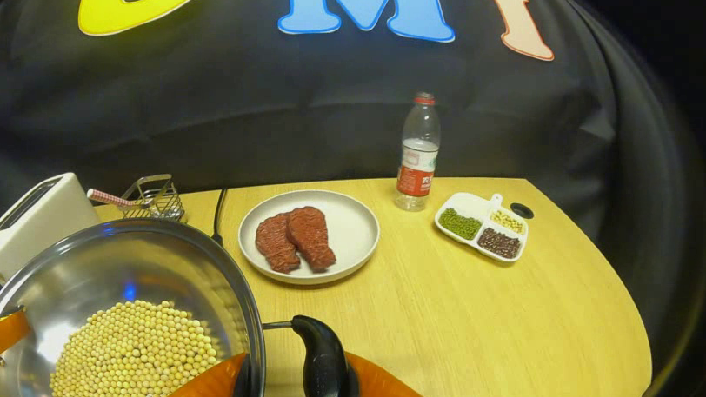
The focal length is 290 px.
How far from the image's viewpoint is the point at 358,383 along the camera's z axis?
3.63 inches

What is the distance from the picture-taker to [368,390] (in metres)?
0.087

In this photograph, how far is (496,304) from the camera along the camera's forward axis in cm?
31.4

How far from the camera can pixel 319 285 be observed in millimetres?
338

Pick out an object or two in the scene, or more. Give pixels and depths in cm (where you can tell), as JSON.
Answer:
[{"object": "pot", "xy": [120, 274], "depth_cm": 18.0}, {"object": "wooden table", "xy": [494, 331], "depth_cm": 27.6}, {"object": "water bottle", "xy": [418, 153]}]

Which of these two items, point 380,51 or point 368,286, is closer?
point 368,286

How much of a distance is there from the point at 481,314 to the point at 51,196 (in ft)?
2.055

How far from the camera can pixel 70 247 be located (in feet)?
0.502

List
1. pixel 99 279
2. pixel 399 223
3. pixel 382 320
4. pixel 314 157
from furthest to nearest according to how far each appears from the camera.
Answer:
pixel 314 157 > pixel 399 223 > pixel 382 320 > pixel 99 279

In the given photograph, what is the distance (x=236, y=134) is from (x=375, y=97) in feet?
0.918

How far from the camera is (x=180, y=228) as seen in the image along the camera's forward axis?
0.182 meters

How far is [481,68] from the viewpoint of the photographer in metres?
0.500

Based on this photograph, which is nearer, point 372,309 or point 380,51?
point 372,309

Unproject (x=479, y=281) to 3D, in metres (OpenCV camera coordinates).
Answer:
(0.186, 0.120, 0.352)

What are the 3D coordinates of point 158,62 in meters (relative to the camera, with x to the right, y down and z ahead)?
(-0.334, -0.319, 0.376)

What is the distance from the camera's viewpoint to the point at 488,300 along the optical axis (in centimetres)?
32.2

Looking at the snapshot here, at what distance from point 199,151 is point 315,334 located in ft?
1.669

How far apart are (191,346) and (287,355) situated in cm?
11.6
